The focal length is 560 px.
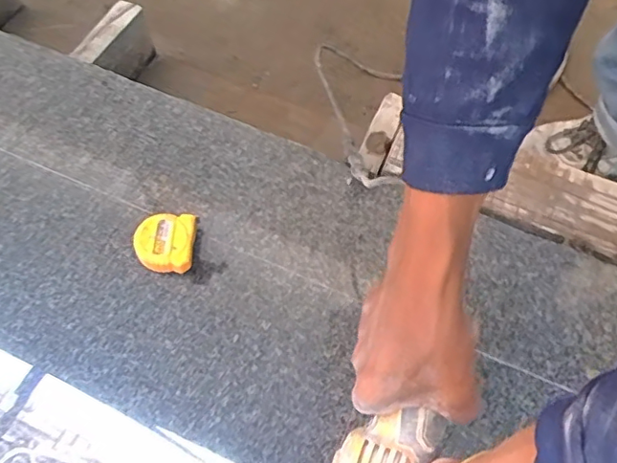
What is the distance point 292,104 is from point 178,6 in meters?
0.29

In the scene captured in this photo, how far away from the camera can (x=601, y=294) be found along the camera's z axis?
582mm

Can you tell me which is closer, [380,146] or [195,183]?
[195,183]

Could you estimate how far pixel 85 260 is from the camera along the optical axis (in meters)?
0.57

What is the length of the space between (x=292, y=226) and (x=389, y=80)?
0.42m

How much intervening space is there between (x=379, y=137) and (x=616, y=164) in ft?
1.09

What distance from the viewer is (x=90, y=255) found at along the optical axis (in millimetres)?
571

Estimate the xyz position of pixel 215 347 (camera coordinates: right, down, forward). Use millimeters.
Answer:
(-89, 112, 538)

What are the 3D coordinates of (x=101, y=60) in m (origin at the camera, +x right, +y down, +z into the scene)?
(-0.279, -0.231, 0.755)

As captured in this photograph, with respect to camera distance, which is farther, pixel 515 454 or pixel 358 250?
pixel 358 250

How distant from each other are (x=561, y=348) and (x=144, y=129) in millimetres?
508

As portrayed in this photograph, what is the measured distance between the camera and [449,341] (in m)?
0.34

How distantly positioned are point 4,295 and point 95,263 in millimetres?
88

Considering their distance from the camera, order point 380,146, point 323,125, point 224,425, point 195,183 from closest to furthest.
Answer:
point 224,425 → point 195,183 → point 380,146 → point 323,125

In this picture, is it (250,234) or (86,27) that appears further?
(86,27)

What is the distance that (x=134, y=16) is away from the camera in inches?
31.01

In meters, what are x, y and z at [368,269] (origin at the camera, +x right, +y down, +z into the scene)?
(0.063, 0.039, 0.581)

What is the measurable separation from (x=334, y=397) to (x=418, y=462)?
161 millimetres

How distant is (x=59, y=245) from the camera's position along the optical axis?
573 millimetres

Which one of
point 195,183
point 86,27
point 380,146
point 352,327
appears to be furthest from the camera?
point 86,27

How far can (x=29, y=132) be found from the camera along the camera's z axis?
2.072ft

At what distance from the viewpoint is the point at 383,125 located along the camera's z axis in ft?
2.37

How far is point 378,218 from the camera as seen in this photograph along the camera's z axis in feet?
2.01
